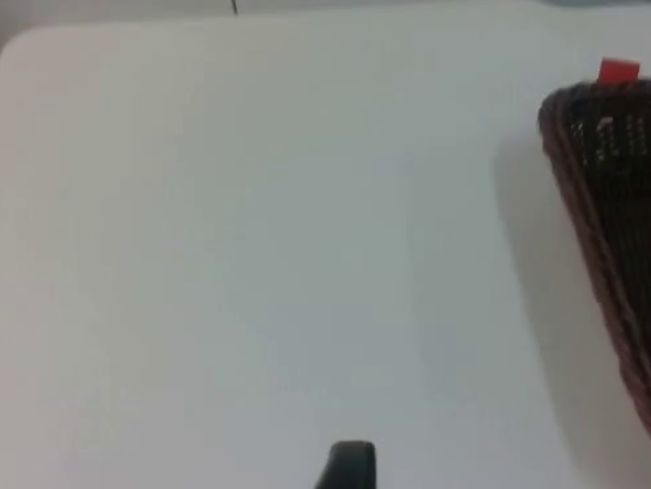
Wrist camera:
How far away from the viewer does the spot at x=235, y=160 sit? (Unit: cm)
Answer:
Its depth is about 62.7 cm.
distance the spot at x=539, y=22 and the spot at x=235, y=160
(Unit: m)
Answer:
Estimated: 0.314 m.
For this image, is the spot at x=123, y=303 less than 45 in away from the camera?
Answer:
Yes.
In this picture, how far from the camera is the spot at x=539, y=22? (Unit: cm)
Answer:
Maybe 73.4 cm.
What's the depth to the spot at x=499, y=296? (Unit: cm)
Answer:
51.5 cm, roughly.
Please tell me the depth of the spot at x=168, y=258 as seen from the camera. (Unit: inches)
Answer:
22.0 in from the camera.
